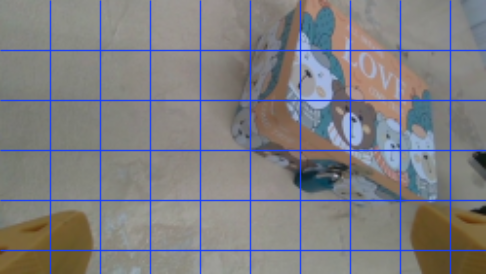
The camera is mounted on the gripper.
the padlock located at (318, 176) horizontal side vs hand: right
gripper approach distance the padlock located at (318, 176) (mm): 144
